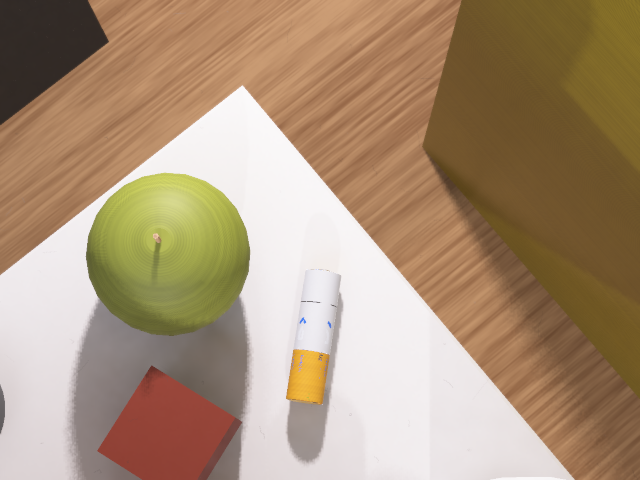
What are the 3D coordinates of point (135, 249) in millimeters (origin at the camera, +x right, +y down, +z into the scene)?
(-84, 4, 579)

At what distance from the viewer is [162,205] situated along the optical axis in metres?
0.584

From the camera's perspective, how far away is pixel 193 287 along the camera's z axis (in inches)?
22.90

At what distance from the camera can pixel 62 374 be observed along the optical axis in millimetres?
640

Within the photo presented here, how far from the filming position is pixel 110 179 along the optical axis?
1279mm

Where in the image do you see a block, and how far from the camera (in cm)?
[168,432], 58.8 cm

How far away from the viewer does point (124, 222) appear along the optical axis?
58.3 cm

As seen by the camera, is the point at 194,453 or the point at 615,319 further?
the point at 615,319

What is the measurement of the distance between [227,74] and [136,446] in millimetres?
758

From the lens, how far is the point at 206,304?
23.23 inches

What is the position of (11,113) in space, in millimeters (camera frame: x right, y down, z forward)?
(-310, -127, 1285)

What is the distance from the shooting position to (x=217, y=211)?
592 mm

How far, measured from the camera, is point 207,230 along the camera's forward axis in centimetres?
58.4

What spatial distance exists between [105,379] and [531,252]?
0.643 metres

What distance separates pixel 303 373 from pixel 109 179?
70.0 cm

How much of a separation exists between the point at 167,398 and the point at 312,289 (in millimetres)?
91

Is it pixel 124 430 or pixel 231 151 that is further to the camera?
pixel 231 151

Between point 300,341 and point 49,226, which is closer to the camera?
point 300,341
